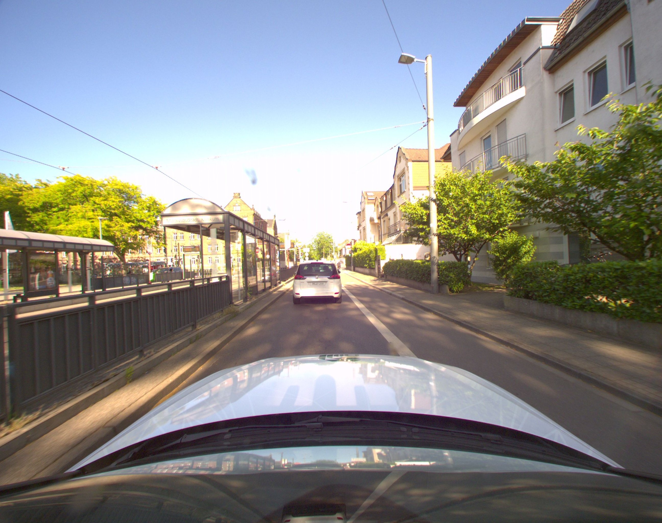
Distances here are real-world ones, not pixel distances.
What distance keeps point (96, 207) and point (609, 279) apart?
1605 inches

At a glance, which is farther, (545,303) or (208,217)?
(208,217)

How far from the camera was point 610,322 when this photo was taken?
4203mm

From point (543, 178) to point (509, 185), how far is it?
717 millimetres

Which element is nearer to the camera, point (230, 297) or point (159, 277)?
point (230, 297)

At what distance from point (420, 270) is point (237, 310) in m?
8.18

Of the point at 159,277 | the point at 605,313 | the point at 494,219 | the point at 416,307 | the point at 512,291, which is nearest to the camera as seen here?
the point at 605,313

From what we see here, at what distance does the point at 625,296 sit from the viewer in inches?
154

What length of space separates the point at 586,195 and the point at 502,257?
5145 millimetres

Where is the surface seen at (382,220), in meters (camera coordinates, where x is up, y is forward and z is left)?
(6.07, 38.54, -7.24)

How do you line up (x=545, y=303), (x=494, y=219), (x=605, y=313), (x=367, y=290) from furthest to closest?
(x=367, y=290)
(x=494, y=219)
(x=545, y=303)
(x=605, y=313)

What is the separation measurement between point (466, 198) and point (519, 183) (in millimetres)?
4365

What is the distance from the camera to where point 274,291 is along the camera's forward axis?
12148 millimetres

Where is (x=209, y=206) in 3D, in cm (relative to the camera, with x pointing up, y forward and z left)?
(146, 686, 349)

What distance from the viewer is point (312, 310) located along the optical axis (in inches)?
314

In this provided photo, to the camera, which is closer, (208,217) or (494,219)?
(208,217)

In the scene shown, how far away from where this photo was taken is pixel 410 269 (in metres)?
13.0

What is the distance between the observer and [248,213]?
2930 inches

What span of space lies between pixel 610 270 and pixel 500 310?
101 inches

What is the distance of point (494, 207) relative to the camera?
369 inches

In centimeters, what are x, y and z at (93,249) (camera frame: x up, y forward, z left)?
(57, 1330, 1299)

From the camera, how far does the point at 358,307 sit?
8298 millimetres

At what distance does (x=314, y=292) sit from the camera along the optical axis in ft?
27.6
